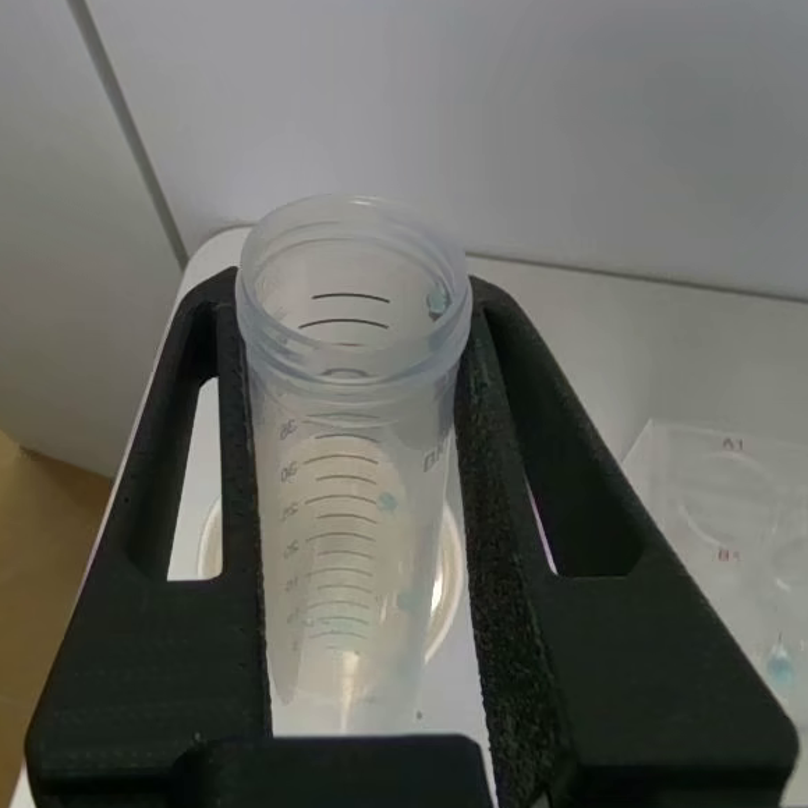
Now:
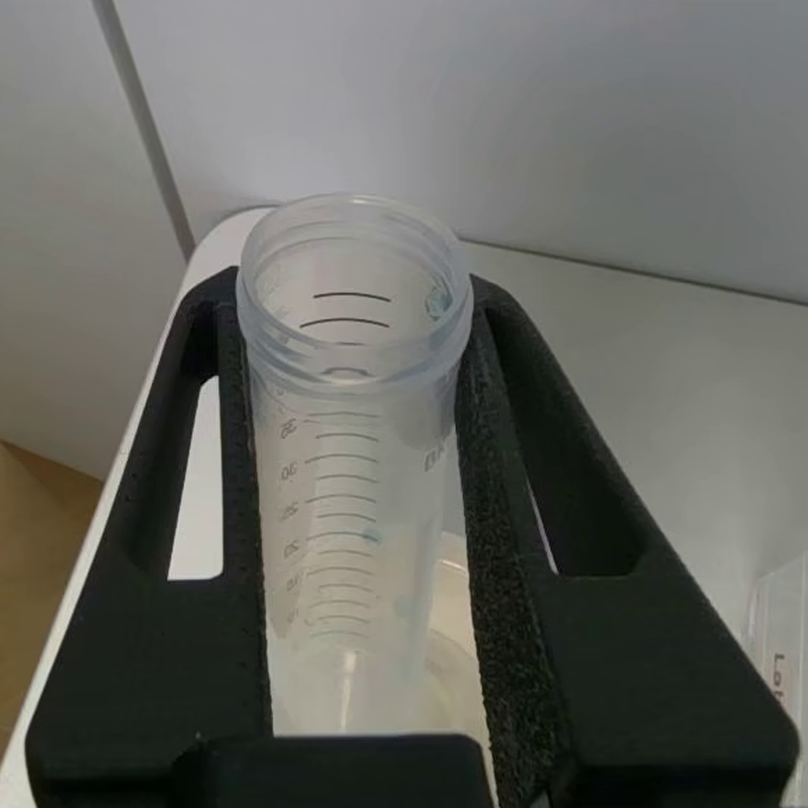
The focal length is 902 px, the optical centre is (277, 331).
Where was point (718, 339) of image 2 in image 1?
[580, 308]
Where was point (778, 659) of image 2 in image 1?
hidden
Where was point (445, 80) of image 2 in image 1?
[349, 127]
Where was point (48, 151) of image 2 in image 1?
[61, 189]
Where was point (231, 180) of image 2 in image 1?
[205, 206]
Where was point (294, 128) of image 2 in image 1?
[247, 166]
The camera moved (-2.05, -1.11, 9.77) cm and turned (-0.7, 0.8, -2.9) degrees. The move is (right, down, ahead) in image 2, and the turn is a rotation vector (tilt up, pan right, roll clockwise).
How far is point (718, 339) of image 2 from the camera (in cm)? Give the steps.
Match in image 1: (580, 308)
Lens distortion: small
With the camera's turn undone = (580, 308) rotated by (0.7, -0.8, 2.9) degrees = (567, 312)
Shift in x = 567 - 718 = -151 px
Pixels from centre = 567 - 277 = 290 px
Depth = (focal length * move right - pixels from centre * move ahead) / shift = (902 * (-2.05) - 290 * 9.77) / (-151) = (-1849.1 - 2833.3) / (-151) = -4682.4 / (-151) = 31.0 cm
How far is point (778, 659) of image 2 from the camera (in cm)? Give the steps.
Match in image 1: hidden, so can't triangulate
Estimated depth ~ 24.8 cm
